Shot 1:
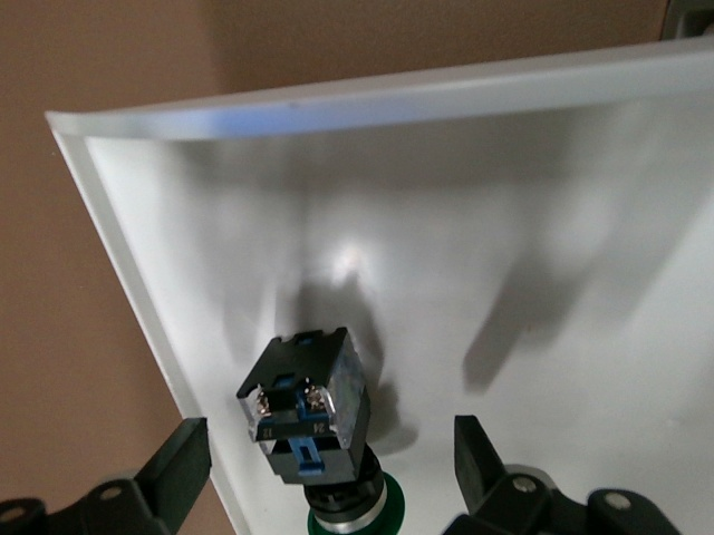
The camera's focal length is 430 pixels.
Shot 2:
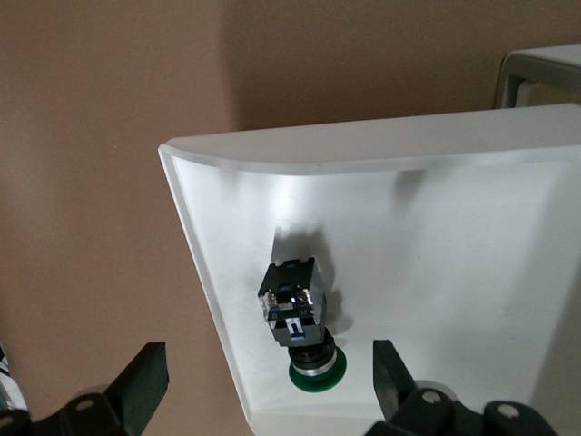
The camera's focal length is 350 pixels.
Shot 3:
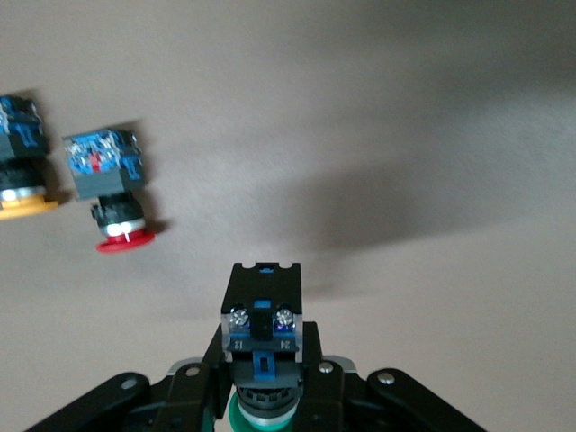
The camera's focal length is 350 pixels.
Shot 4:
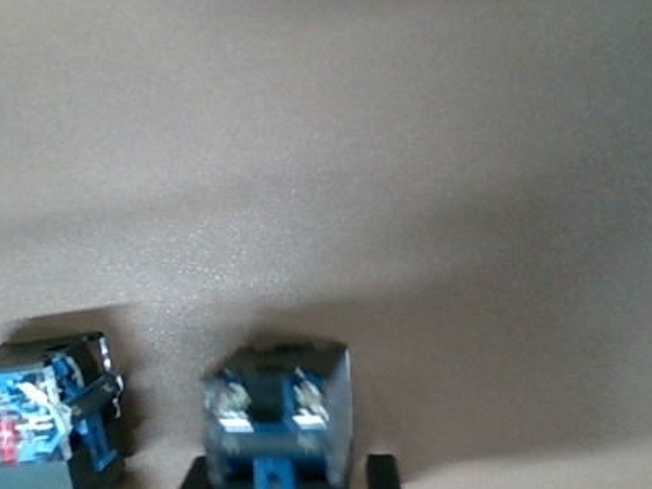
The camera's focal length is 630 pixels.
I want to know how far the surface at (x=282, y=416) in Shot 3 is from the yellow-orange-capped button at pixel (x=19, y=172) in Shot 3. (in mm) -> 223
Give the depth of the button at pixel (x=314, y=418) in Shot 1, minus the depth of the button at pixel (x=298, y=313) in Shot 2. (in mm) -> -64
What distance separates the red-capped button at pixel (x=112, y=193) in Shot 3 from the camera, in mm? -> 221
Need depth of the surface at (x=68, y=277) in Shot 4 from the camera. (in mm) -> 169
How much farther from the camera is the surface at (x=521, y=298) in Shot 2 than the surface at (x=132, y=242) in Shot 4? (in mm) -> 48
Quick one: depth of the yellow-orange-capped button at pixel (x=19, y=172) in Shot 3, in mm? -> 225
